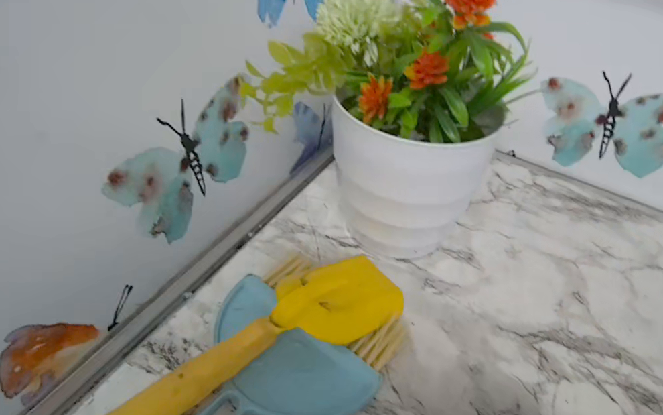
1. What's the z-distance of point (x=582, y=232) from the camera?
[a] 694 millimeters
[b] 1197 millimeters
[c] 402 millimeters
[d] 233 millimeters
c
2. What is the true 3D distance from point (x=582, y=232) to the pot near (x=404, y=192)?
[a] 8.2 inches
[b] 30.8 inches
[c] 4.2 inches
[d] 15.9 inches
a
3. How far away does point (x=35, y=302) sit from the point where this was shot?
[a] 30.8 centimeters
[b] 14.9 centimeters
a
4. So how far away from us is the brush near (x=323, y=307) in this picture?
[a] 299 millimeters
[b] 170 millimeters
a
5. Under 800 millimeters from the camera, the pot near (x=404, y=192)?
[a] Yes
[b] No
a
